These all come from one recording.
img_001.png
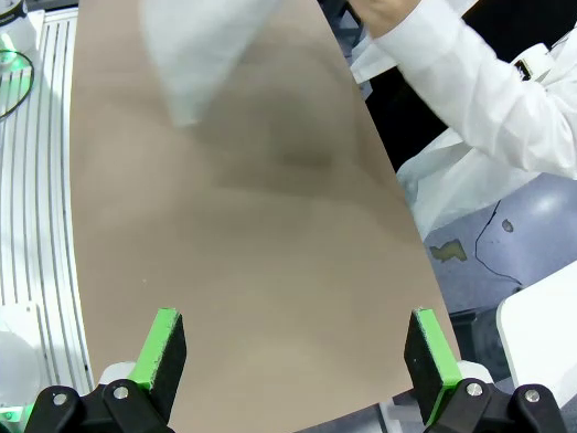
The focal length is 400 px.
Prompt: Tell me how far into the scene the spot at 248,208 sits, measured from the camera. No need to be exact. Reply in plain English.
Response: The distance between the lens and the spot at 248,208 is 661 mm.

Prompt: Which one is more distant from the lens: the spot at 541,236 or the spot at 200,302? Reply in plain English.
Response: Between the spot at 541,236 and the spot at 200,302, the one lying at greater depth is the spot at 541,236.

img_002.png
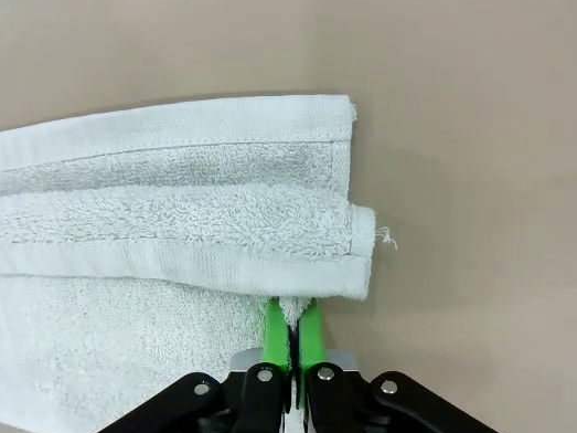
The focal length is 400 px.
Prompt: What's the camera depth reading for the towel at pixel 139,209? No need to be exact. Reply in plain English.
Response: From the viewpoint of this photo, the towel at pixel 139,209 is 130 mm away.

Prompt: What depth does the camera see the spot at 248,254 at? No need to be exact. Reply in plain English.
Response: The spot at 248,254 lies at roughly 124 mm from the camera.

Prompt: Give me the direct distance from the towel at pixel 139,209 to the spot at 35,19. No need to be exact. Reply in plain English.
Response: The real-world distance between the towel at pixel 139,209 and the spot at 35,19 is approximately 103 mm.

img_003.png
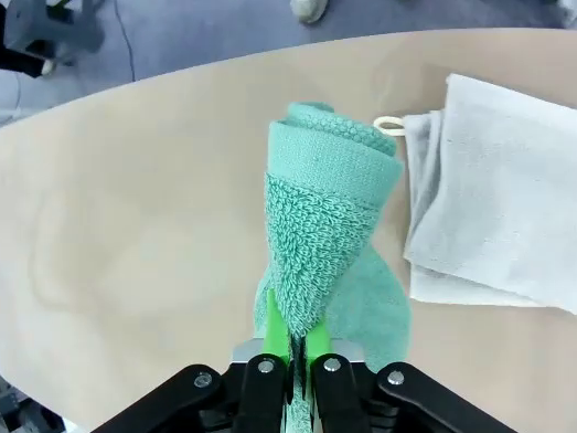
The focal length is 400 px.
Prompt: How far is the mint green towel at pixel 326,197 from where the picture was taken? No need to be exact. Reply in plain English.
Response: Looking through the camera, the mint green towel at pixel 326,197 is about 120 mm away.

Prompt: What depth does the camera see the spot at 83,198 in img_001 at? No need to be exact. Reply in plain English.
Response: By my estimate, the spot at 83,198 in img_001 is 593 mm from the camera.

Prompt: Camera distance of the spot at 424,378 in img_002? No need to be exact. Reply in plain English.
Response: The spot at 424,378 in img_002 is at a depth of 162 mm.

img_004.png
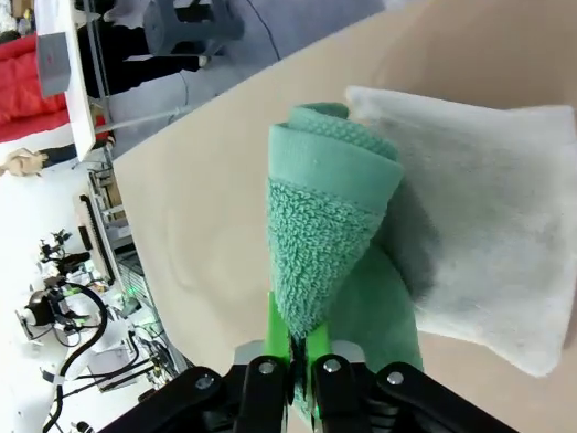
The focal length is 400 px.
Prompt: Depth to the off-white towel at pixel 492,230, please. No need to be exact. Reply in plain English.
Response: From the viewpoint of this photo, the off-white towel at pixel 492,230 is 211 mm away.

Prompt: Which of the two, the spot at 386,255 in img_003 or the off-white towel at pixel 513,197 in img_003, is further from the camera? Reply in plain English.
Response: Of the spot at 386,255 in img_003 and the off-white towel at pixel 513,197 in img_003, the one farther from the camera is the spot at 386,255 in img_003.

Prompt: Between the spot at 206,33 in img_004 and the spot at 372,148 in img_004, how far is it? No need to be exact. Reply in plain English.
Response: The 3D distance between the spot at 372,148 in img_004 and the spot at 206,33 in img_004 comes to 1943 mm.

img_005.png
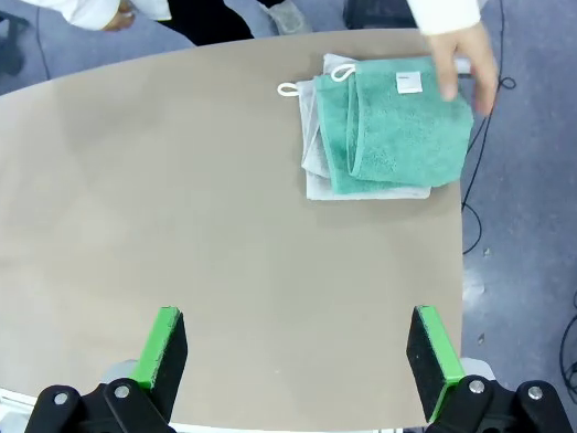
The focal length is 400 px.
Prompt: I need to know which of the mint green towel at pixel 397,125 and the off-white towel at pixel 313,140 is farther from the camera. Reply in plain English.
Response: Between the mint green towel at pixel 397,125 and the off-white towel at pixel 313,140, the one lying at greater depth is the off-white towel.

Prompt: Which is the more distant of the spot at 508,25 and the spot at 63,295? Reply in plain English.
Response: In this photo, of the spot at 508,25 and the spot at 63,295, the more distant one is the spot at 508,25.

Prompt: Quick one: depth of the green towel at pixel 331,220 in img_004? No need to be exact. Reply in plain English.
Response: The distance from the camera to the green towel at pixel 331,220 in img_004 is 121 mm.

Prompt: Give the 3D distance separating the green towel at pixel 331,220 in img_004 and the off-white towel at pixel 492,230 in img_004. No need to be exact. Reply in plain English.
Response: The real-world distance between the green towel at pixel 331,220 in img_004 and the off-white towel at pixel 492,230 in img_004 is approximately 139 mm.

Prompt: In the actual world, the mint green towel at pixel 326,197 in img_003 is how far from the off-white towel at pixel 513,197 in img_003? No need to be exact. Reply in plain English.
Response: The vector from the mint green towel at pixel 326,197 in img_003 to the off-white towel at pixel 513,197 in img_003 has a length of 240 mm.

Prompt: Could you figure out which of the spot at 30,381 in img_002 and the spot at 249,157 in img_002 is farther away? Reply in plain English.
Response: For the spot at 30,381 in img_002 versus the spot at 249,157 in img_002, the deeper object is the spot at 30,381 in img_002.

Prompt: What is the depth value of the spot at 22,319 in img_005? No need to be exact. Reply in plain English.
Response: The spot at 22,319 in img_005 is at a depth of 619 mm.

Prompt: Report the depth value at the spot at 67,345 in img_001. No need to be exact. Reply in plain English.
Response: Seen from the camera, the spot at 67,345 in img_001 lies at a depth of 615 mm.

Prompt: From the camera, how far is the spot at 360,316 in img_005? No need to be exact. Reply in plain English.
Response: Relative to the camera, the spot at 360,316 in img_005 sits at a depth of 546 mm.

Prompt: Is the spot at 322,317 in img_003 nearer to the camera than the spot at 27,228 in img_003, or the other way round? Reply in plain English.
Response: Of the spot at 27,228 in img_003 and the spot at 322,317 in img_003, the camera is closer to the spot at 322,317 in img_003.

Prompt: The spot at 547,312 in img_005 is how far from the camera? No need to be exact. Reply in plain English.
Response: The z-distance from the camera to the spot at 547,312 in img_005 is 1333 mm.

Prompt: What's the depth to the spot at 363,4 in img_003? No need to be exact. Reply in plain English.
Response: The distance from the camera to the spot at 363,4 in img_003 is 1163 mm.

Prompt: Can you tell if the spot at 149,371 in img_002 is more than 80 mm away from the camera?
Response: yes

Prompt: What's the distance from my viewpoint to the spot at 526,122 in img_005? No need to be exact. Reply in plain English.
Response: The z-distance from the camera to the spot at 526,122 in img_005 is 1339 mm.

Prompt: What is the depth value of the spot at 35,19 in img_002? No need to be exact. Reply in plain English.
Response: Relative to the camera, the spot at 35,19 in img_002 sits at a depth of 134 mm.

